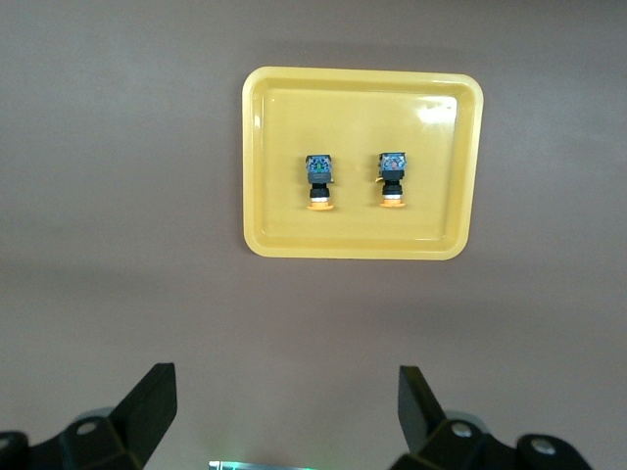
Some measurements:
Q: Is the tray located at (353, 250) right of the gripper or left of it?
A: The tray located at (353, 250)? right.
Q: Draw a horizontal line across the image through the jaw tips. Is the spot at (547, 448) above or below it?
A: The spot at (547, 448) appears below the jaw tips in the image.
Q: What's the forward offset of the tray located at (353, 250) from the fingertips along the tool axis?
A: About 407 millimeters along the axis.
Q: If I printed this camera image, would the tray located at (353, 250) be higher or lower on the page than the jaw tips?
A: The tray located at (353, 250) is higher in the camera image.
